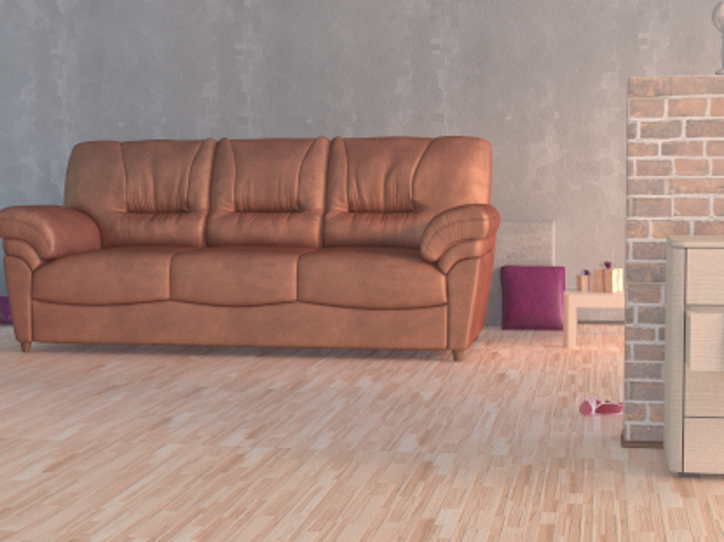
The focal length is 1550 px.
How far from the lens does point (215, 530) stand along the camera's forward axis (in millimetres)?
3420

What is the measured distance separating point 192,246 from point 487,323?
5.53ft

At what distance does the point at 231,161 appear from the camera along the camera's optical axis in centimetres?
736

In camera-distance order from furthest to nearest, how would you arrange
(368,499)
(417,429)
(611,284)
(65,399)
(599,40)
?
1. (599,40)
2. (611,284)
3. (65,399)
4. (417,429)
5. (368,499)

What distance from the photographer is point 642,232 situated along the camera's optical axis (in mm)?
4472

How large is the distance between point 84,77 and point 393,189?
7.24 ft

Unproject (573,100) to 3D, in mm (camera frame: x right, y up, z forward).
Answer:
(1077, 878, 8085)

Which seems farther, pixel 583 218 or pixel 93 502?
pixel 583 218

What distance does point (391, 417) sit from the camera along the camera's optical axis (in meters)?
5.04

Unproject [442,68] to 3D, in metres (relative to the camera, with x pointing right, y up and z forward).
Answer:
(0.41, 1.06, 8.17)

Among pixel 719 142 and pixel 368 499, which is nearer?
pixel 368 499

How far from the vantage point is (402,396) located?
5.51 meters

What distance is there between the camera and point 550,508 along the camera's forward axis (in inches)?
145

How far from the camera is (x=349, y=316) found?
6556 mm

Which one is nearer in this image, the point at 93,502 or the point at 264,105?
the point at 93,502

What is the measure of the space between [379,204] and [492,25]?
144 cm

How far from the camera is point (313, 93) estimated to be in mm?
8278

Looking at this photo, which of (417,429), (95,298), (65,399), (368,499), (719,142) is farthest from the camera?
(95,298)

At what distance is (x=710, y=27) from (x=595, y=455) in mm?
4131

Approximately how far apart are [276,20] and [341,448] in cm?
428

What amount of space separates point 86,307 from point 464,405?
2.13 m

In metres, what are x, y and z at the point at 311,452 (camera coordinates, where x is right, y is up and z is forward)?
(-0.15, -0.52, 4.40)

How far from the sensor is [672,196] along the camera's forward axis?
175 inches
